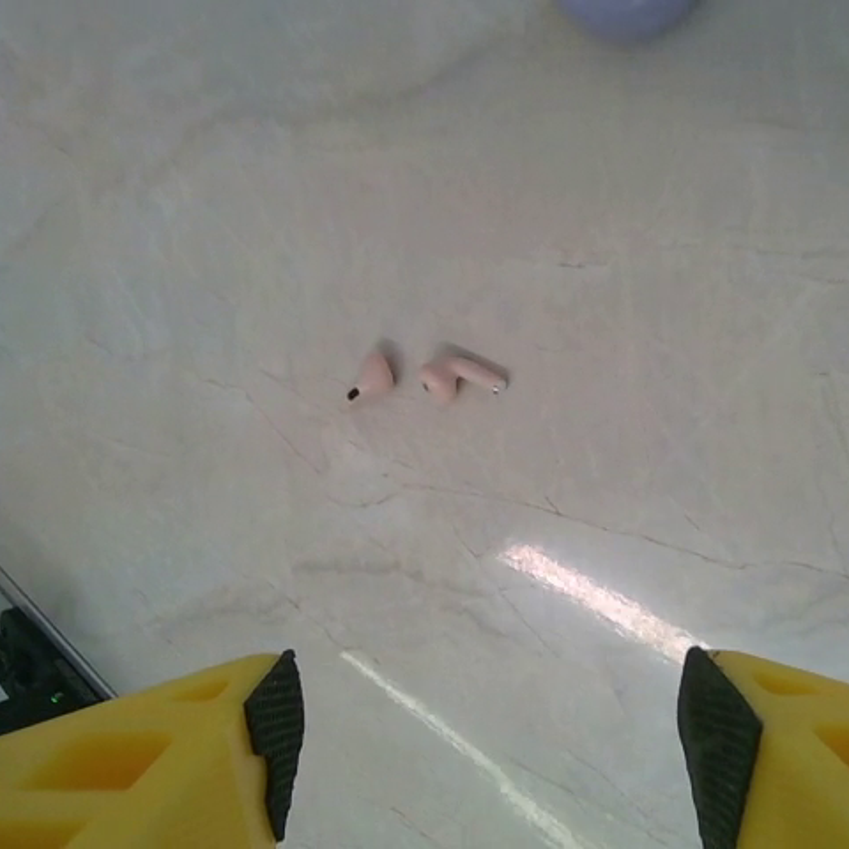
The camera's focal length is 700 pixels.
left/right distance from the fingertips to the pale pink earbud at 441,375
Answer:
Left by 15 mm.
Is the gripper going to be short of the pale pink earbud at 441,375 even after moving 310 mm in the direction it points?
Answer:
No.
